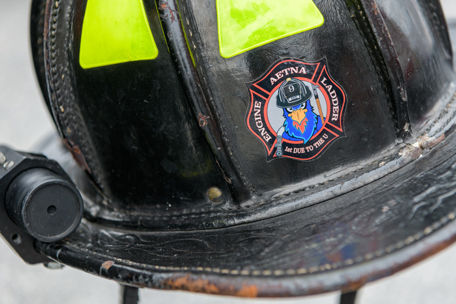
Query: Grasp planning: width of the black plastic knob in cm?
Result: Approx. 3.5 cm.
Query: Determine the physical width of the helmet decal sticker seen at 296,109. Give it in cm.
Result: Approx. 5.1 cm.
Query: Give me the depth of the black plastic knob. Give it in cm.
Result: Approx. 36.1 cm.
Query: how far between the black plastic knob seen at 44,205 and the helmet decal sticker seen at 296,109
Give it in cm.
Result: Approx. 14.4 cm.
